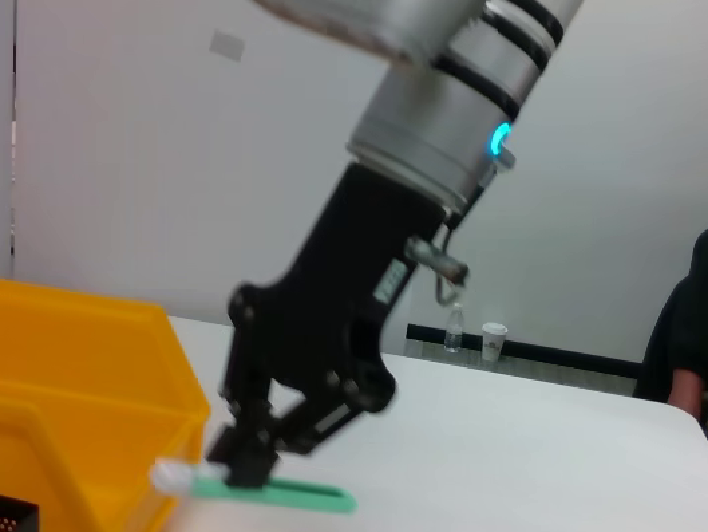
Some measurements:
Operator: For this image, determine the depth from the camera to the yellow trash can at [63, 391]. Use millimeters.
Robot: 483 millimeters
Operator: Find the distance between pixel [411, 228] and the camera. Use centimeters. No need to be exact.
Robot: 35 centimeters
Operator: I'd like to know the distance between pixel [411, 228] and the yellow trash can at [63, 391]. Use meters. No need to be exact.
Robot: 0.25 meters
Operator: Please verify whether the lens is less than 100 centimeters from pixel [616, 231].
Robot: no
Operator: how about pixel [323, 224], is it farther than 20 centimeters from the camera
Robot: yes
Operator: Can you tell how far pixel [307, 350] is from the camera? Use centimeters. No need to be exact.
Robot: 36 centimeters
